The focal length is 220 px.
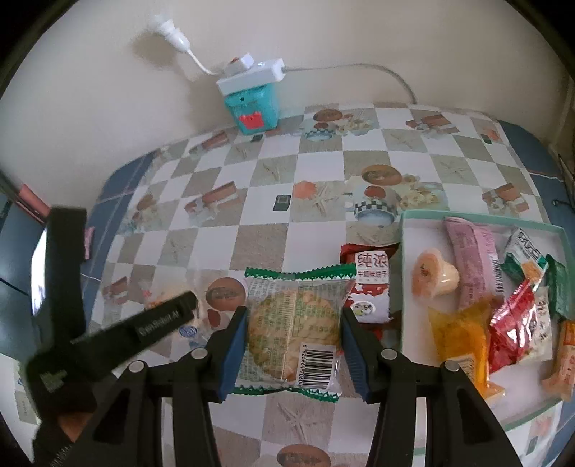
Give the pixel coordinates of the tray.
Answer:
(406, 250)

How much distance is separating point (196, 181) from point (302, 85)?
26.7 cm

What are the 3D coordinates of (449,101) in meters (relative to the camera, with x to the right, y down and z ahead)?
(0.319, -0.307, 0.278)

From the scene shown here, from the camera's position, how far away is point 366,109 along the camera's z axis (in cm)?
32.2

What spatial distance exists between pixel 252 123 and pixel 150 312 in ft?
1.164

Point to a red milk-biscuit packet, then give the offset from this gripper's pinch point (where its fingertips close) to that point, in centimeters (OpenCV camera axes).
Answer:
[370,287], offset (6.7, -0.7, 5.1)

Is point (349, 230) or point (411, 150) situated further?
point (411, 150)

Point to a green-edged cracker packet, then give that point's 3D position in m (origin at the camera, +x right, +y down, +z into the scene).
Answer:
[293,327], at (0.001, 0.038, 0.109)

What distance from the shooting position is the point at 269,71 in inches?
9.85

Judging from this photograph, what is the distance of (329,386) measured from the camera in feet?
0.316

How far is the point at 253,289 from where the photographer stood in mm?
123

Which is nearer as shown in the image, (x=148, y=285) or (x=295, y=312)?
(x=295, y=312)

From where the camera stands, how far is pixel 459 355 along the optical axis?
0.388ft

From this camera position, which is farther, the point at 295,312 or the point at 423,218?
the point at 423,218

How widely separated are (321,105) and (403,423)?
46.1cm

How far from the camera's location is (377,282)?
7.11 inches

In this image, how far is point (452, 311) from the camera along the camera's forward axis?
6.27 inches

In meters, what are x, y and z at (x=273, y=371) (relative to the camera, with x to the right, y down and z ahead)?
(-0.009, 0.060, 0.100)

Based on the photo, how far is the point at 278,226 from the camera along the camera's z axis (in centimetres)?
26.0

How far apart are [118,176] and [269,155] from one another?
1.729 ft
